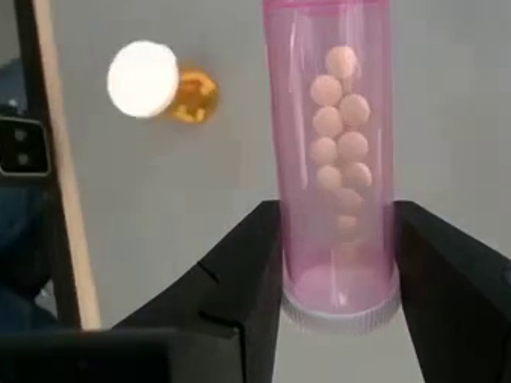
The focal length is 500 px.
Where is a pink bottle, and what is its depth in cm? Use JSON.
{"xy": [327, 28], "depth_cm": 8.3}
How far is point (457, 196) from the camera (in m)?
0.292
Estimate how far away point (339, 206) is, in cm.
8.8
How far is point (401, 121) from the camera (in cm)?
30.6
